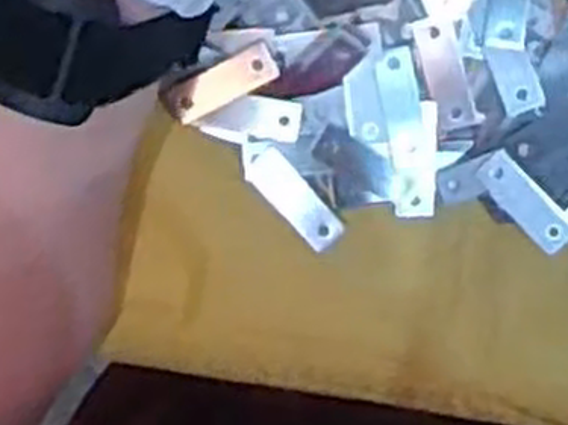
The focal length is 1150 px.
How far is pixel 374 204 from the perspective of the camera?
35.6 centimetres

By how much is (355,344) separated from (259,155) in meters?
0.07

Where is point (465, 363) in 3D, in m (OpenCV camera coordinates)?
(0.057, 0.048, 0.361)

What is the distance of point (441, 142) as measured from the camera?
35.2 centimetres

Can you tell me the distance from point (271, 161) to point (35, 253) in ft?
0.27

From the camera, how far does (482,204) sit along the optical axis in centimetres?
35.7

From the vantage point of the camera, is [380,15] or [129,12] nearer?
[129,12]

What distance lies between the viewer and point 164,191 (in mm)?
362

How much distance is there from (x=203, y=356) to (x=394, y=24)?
0.408 ft

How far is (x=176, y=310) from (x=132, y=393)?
0.477 feet

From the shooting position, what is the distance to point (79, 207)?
31.3 cm

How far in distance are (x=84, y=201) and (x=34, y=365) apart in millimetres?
56

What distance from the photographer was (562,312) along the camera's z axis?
14.11 inches

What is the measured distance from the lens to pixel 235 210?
35.9 centimetres

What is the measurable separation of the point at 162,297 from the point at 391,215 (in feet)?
0.26

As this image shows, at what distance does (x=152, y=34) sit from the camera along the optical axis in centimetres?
29.0

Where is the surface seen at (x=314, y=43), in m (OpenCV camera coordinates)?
(0.009, -0.051, 0.347)

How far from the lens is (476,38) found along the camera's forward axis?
343 millimetres

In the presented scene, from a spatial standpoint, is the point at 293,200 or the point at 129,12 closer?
the point at 129,12

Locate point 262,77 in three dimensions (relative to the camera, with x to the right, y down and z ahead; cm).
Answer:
(-0.6, -4.1, 35.1)
